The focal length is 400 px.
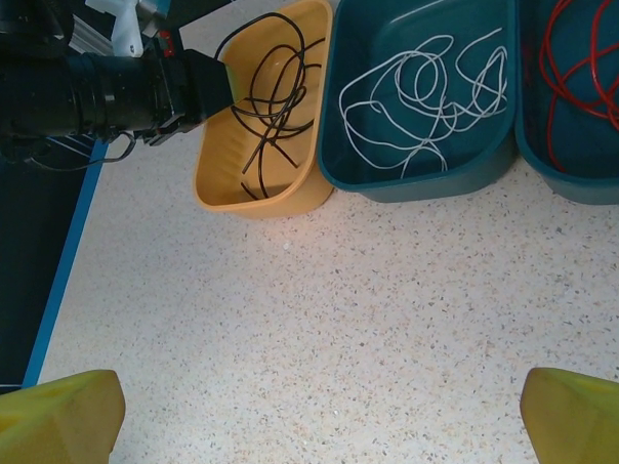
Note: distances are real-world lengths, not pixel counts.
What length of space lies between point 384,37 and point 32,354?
0.745 metres

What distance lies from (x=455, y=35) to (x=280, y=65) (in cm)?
22.4

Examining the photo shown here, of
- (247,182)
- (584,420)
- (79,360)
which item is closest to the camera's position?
(584,420)

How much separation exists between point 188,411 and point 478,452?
0.995 feet

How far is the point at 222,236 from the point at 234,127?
5.33 inches

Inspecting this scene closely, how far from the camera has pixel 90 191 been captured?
2.449ft

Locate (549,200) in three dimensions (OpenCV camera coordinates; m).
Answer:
(0.185, -0.024, 0.304)

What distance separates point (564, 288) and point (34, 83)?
388mm

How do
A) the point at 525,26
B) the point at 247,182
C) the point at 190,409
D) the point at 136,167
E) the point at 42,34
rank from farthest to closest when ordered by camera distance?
the point at 136,167, the point at 247,182, the point at 190,409, the point at 525,26, the point at 42,34

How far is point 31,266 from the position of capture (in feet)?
2.289

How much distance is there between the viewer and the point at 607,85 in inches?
11.91

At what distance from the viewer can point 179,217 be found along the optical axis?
0.555 metres

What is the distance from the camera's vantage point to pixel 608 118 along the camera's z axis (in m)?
0.293

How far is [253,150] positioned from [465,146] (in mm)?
261

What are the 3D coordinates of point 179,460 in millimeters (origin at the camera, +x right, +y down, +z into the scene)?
(-139, 245, 422)

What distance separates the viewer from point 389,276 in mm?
358

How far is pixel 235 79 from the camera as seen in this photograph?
36.7cm

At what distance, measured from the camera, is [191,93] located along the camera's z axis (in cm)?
33.9

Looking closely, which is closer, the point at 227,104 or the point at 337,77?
the point at 227,104

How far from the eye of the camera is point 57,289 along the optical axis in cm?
69.6

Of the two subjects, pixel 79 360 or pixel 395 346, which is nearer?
pixel 395 346

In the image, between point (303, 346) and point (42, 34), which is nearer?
point (42, 34)

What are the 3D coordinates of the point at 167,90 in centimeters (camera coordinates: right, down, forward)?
(-10.9, -10.9, 31.1)
